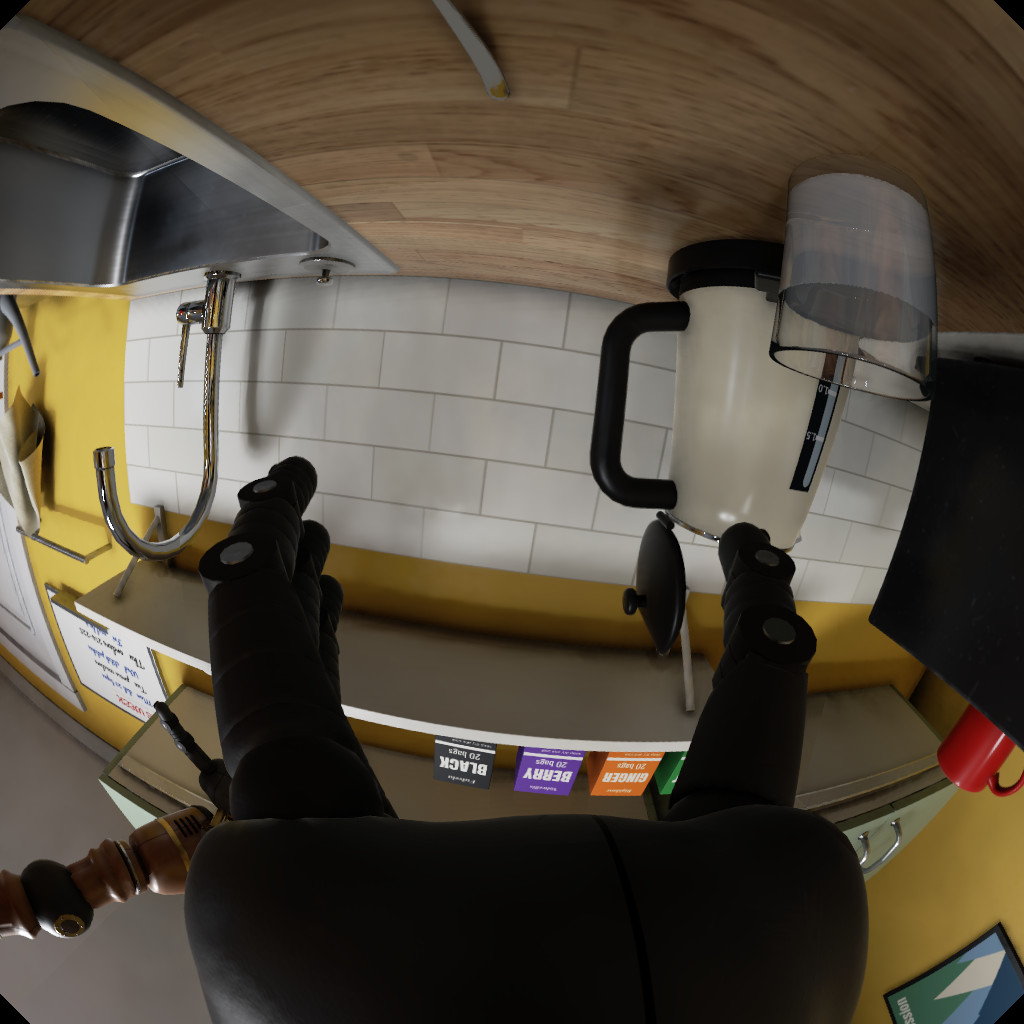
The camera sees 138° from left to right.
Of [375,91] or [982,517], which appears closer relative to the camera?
[375,91]

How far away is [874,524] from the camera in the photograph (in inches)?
21.53

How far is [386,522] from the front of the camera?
57.1 centimetres

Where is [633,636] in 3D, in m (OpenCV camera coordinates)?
(0.187, 0.192, 0.615)

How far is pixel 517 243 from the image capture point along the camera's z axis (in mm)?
318

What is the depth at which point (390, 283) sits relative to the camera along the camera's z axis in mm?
475

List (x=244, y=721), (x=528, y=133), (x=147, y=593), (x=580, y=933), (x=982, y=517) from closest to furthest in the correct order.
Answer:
(x=580, y=933) < (x=244, y=721) < (x=528, y=133) < (x=982, y=517) < (x=147, y=593)

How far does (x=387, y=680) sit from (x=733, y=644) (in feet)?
1.584

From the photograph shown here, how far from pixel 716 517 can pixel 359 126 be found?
1.070ft

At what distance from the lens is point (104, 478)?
0.932 feet

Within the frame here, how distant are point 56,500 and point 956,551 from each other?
149.9cm

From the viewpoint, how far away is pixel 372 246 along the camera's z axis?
0.344m

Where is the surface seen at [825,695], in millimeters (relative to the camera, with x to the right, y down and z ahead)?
(644, 377, 646)

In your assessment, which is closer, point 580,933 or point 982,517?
point 580,933

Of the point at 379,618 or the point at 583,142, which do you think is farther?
the point at 379,618

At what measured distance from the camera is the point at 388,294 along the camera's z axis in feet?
1.572

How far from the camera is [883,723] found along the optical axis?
541 millimetres

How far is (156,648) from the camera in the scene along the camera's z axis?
428mm

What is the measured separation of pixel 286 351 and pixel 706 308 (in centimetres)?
52.0

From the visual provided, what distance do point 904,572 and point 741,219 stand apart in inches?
12.65

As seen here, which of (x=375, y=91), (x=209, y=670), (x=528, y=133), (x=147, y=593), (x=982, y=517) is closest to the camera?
(x=375, y=91)

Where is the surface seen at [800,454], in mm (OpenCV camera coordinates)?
(197, -39, 241)

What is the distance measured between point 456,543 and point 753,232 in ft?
1.624
